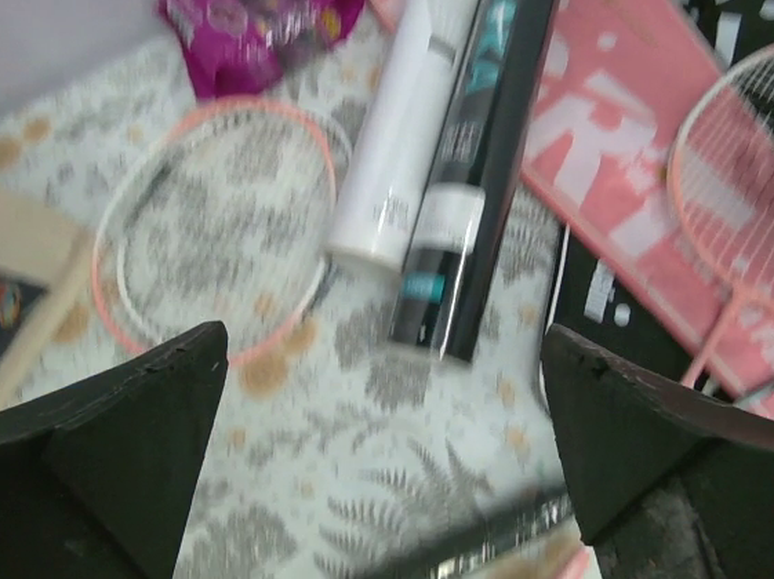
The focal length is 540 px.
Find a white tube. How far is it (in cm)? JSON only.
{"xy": [406, 109], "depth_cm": 41.4}
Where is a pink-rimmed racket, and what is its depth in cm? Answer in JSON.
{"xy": [213, 232], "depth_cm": 46.9}
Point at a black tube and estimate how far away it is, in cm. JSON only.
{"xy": [480, 163], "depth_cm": 39.0}
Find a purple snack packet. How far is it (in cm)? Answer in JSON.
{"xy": [254, 6], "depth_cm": 46.7}
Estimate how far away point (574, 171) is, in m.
0.43
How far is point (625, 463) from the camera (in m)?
0.10
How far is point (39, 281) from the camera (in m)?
0.42
